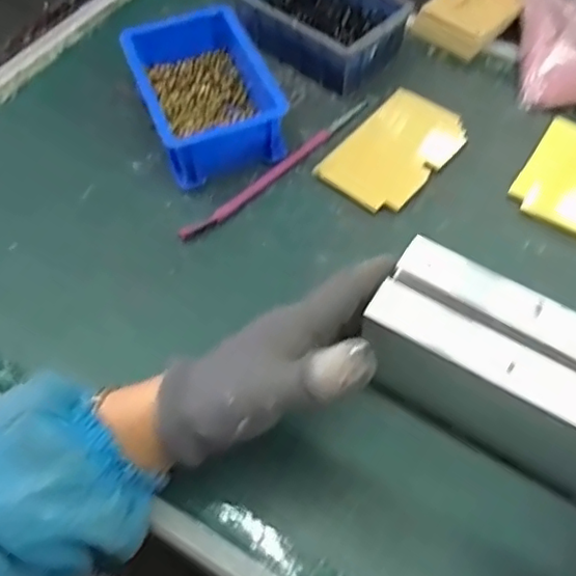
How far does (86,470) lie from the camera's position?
311 millimetres

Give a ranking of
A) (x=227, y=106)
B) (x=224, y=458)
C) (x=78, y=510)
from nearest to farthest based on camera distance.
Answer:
(x=78, y=510), (x=224, y=458), (x=227, y=106)

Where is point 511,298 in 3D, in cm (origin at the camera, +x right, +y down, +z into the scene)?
(12.4, 0.5, 34.7)

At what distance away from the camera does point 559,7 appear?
547 millimetres

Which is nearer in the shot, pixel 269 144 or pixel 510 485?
pixel 510 485

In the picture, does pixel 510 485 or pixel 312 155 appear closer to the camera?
pixel 510 485

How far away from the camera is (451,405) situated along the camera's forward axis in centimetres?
38.8

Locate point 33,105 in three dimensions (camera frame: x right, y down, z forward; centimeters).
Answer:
(-22.4, -16.2, 55.8)

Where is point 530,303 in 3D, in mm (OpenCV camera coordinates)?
(133, 8, 343)

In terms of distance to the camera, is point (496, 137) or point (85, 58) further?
point (85, 58)

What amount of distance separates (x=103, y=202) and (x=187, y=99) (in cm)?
12.2

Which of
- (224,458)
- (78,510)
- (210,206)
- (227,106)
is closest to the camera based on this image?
(78,510)

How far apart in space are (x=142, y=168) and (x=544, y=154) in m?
0.328

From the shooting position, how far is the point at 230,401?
305mm

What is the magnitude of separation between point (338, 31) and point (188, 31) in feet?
0.448

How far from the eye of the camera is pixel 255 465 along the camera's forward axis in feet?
1.232

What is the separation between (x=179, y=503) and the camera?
1.191 ft

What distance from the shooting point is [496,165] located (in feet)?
1.626

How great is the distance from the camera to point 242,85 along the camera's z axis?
54.6cm

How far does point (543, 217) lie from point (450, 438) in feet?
0.633

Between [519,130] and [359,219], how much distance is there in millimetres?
165

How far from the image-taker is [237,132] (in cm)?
46.6

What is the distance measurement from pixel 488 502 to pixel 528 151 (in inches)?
11.09
